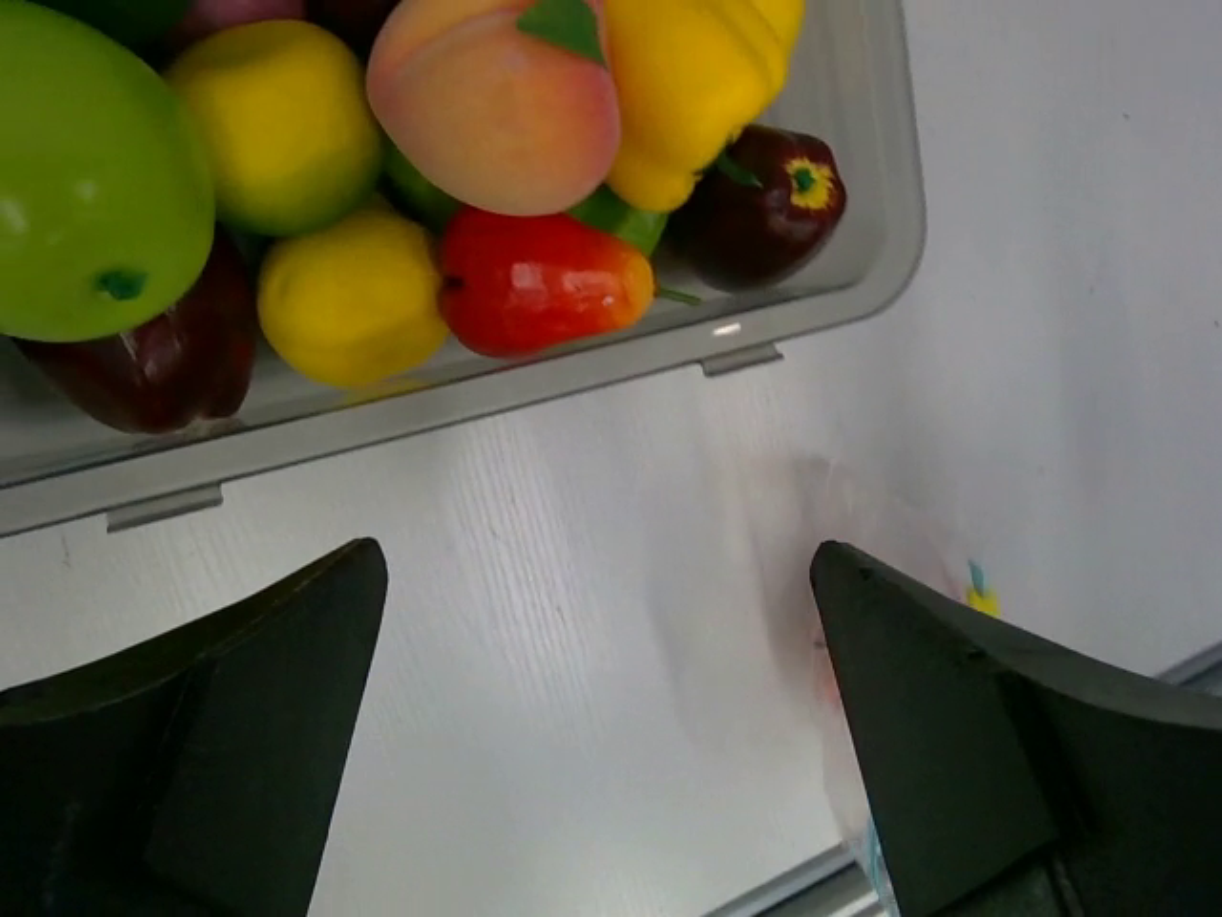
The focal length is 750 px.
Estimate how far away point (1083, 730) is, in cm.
6.7
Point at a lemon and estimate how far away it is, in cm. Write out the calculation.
Position in the image: (354, 295)
Endpoints: (268, 340), (433, 266)
Apparent size = sqrt((433 - 268)^2 + (340 - 266)^2) = 181 px
Real size ≈ 6.7 cm
Distance from the camera = focal length * real size / apparent size = 750 * 6.7 / 181 = 27.8 cm
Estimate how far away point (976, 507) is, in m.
0.468
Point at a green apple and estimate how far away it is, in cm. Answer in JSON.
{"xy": [88, 182], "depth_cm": 17.5}
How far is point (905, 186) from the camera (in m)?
0.319
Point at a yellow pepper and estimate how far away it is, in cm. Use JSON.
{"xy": [697, 67], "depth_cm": 24.8}
